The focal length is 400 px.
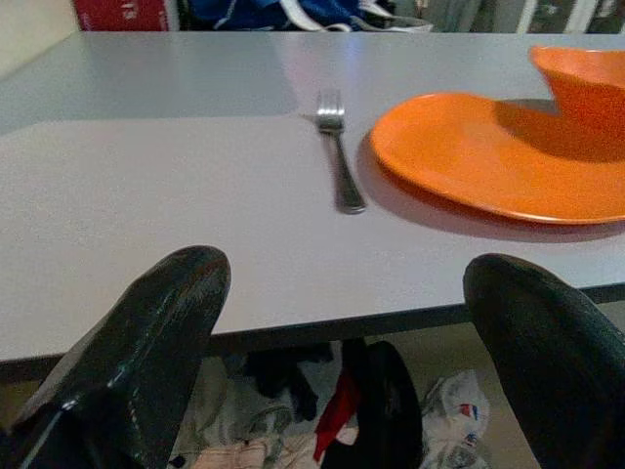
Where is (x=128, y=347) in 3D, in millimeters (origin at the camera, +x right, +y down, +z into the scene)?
(-29, 17, 60)

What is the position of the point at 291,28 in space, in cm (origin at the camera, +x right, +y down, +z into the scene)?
(-5.1, -42.7, 81.3)

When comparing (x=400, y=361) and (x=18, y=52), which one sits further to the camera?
(x=400, y=361)

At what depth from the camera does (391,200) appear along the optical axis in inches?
10.53

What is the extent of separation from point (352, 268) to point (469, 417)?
80.7 cm

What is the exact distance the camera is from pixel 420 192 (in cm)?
27.6

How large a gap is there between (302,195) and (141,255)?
0.108m

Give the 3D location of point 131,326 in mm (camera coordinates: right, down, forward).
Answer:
(-30, 15, 64)

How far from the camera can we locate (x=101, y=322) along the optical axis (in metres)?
0.066

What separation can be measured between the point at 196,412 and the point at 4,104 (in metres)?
0.464

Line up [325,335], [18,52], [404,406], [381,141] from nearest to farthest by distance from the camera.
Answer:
1. [325,335]
2. [381,141]
3. [18,52]
4. [404,406]

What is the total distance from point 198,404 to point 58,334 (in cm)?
49.1

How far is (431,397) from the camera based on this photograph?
88.6 cm

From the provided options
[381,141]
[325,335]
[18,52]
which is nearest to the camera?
[325,335]

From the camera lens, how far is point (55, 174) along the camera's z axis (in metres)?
0.278

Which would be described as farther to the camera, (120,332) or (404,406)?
(404,406)

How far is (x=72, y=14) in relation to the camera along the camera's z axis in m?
0.658

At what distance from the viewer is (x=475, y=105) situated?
39.9 centimetres

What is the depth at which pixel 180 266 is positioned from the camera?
0.271 feet

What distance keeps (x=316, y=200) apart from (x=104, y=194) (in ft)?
0.461

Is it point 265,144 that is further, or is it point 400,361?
point 400,361

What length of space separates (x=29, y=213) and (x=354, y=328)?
20.7 centimetres

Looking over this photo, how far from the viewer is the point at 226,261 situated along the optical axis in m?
0.100
